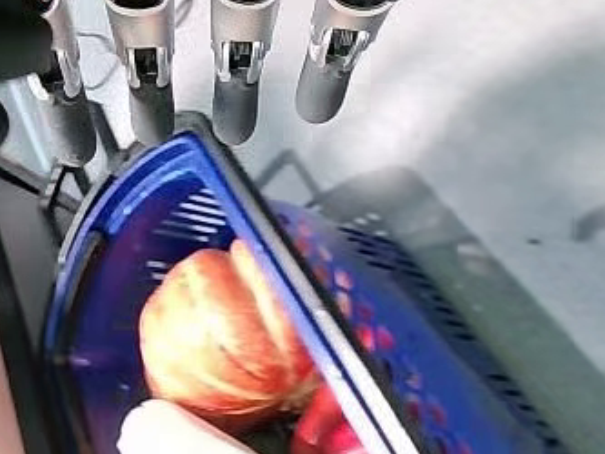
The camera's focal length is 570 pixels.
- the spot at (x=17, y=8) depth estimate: 5.8 centimetres
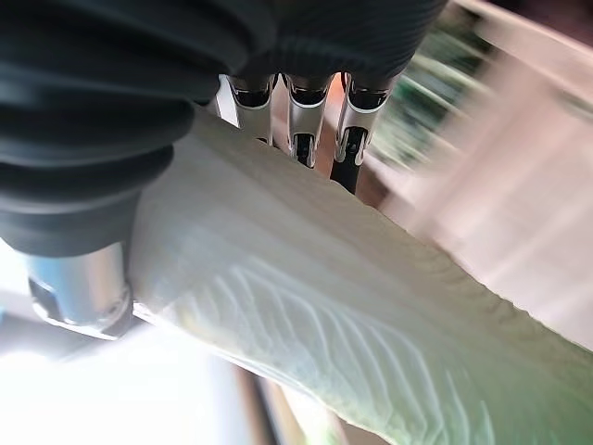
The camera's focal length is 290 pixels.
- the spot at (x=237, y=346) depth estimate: 9.4 centimetres
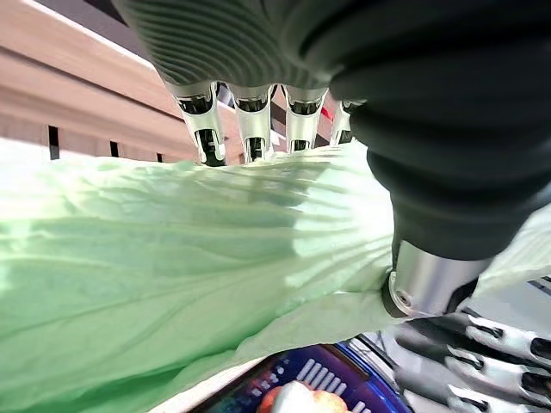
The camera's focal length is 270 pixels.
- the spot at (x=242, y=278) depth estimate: 12.1 centimetres
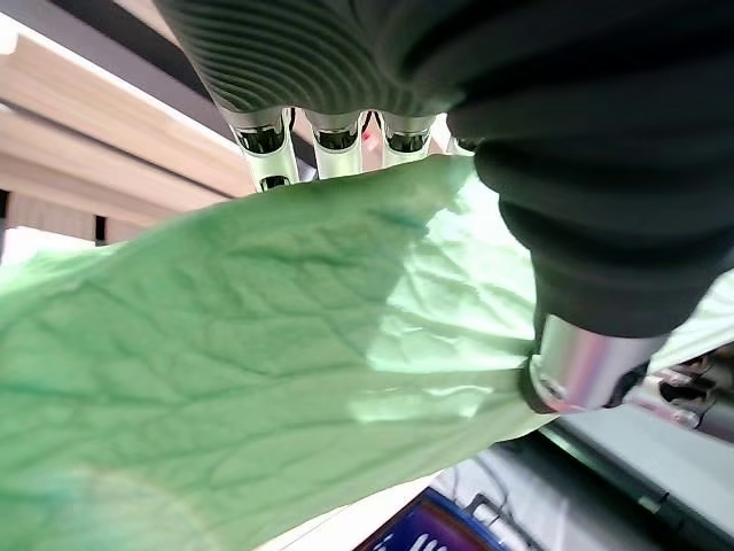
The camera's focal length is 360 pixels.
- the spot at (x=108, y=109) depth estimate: 29.9 centimetres
